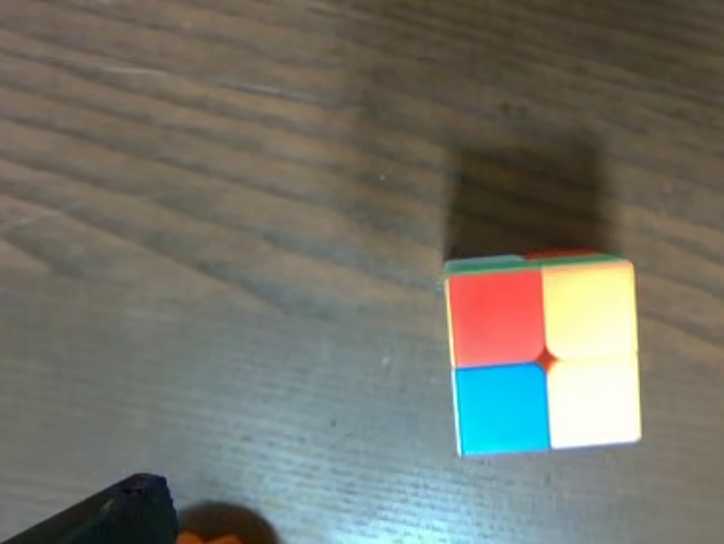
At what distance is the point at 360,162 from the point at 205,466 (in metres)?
0.116

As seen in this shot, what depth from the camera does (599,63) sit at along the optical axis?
0.660 feet

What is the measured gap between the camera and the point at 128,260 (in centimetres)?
22.5

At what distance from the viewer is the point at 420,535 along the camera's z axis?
22.1cm

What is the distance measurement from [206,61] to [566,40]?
11.6 cm

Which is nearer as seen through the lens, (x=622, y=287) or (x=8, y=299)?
(x=622, y=287)

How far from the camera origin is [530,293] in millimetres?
160

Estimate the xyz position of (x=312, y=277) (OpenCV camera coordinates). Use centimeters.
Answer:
(-1.5, 0.2, 21.8)

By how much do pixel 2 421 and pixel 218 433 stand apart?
72 millimetres

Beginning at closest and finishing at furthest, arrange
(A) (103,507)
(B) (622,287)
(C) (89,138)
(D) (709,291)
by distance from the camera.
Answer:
(A) (103,507)
(B) (622,287)
(D) (709,291)
(C) (89,138)

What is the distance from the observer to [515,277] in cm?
16.0

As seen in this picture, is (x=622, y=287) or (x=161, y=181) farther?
(x=161, y=181)

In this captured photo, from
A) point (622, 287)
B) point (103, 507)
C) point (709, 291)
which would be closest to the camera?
point (103, 507)

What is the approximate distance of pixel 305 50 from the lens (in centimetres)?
21.2

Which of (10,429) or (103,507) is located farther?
(10,429)

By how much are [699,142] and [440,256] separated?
3.74 inches

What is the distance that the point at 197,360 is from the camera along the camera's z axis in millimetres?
225

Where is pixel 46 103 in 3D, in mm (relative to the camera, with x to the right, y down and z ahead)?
(-100, -54, 224)

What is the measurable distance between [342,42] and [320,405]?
0.120 meters

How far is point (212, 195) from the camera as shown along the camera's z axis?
0.220 meters

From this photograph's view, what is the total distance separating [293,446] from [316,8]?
5.71 inches

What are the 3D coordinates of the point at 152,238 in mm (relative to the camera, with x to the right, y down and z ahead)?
(-68, -11, 223)

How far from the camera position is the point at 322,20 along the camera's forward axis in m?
0.211
